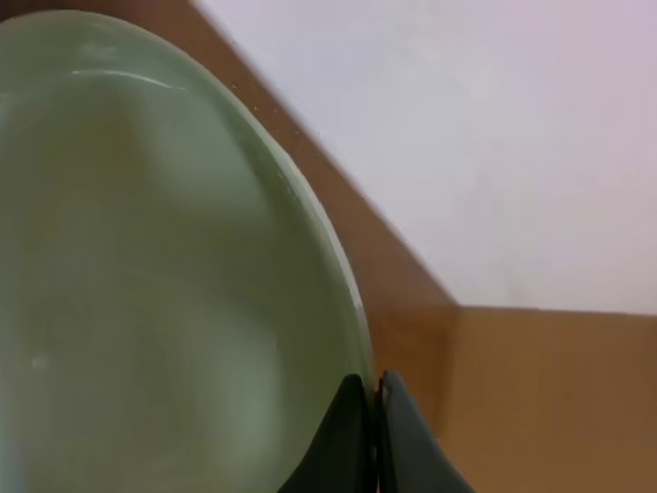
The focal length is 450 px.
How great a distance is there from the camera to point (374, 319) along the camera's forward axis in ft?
1.92

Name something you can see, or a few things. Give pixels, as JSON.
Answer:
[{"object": "pale mint plate", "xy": [104, 260]}]

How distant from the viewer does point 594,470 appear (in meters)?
0.66

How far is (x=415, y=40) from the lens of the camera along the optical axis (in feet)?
1.04

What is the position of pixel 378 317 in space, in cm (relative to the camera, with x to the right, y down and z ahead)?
(6.8, 9.5, 59.7)

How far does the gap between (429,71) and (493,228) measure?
26.7 centimetres

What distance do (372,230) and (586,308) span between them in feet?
1.37

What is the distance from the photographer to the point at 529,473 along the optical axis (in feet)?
2.34

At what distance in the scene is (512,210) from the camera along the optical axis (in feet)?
1.64

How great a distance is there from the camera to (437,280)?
0.73 m

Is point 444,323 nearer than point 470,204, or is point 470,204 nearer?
point 470,204

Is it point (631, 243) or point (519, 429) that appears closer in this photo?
point (631, 243)

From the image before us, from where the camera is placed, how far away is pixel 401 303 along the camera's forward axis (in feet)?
2.14

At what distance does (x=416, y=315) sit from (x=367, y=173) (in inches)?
11.37

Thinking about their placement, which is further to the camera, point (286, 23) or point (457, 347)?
point (457, 347)

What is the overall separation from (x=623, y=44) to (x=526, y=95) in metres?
0.07

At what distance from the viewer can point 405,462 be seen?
0.06 m

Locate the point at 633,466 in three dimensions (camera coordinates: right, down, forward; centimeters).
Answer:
(46.4, 33.5, 63.9)
